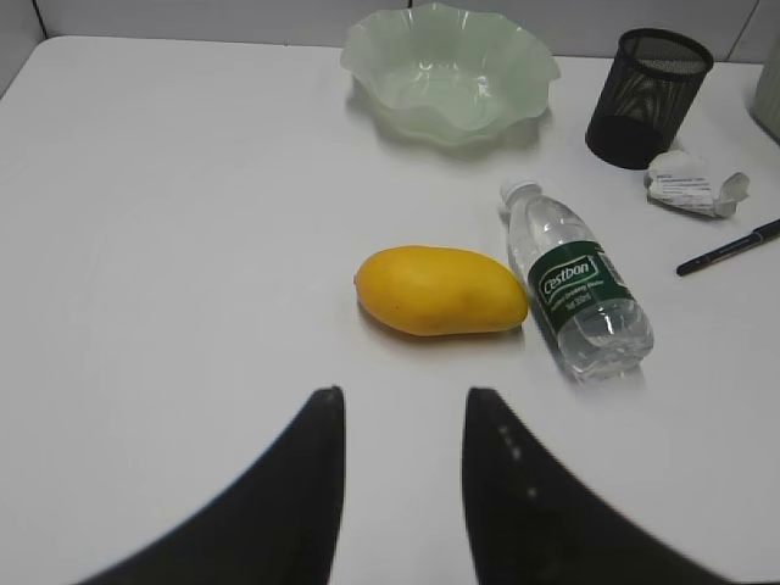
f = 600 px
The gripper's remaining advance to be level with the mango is 26 centimeters.
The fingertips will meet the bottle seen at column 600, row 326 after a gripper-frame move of 13 centimeters right, 10 centimeters down and 25 centimeters forward.
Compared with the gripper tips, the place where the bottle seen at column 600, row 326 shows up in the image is higher.
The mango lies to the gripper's right.
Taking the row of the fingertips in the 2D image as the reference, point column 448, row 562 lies below it.
